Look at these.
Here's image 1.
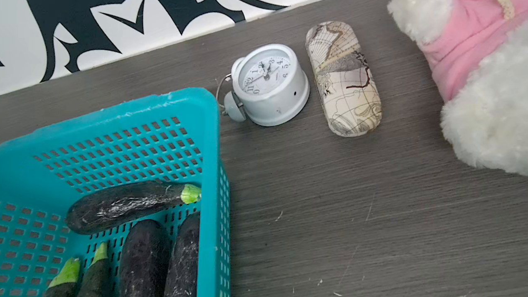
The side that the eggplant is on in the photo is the left.
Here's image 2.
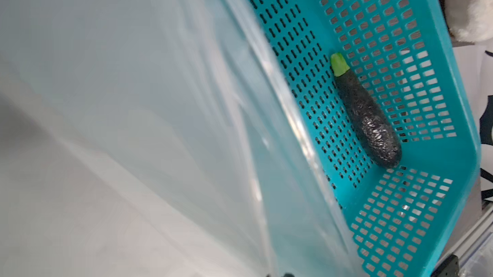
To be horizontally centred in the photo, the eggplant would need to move left.
